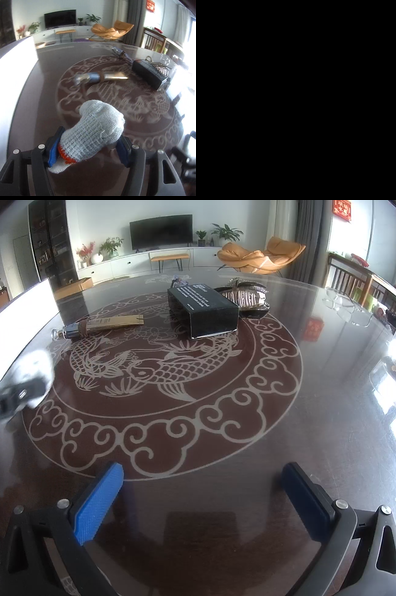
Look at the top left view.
[request] Which is farther from the spot the photo was taken from, the dark table at column 48, row 90 or point column 63, row 146?
[reply] dark table at column 48, row 90
[request] Which is at less depth: the rolled grey knit glove at column 97, row 128 or point column 63, row 40?
[reply] rolled grey knit glove at column 97, row 128
[request] Estimate the true distance between the dark table at column 48, row 90 and point column 86, row 61. I need it in inches. Digits only.
[reply] 6.5
[request] Please give distance of the rolled grey knit glove at column 97, row 128 from point column 63, row 146. I need it in inches. Digits only.
[reply] 1.5
[request] Can you tell how far point column 86, row 61 is from the camera? I need it in inches. Digits only.
[reply] 11.7
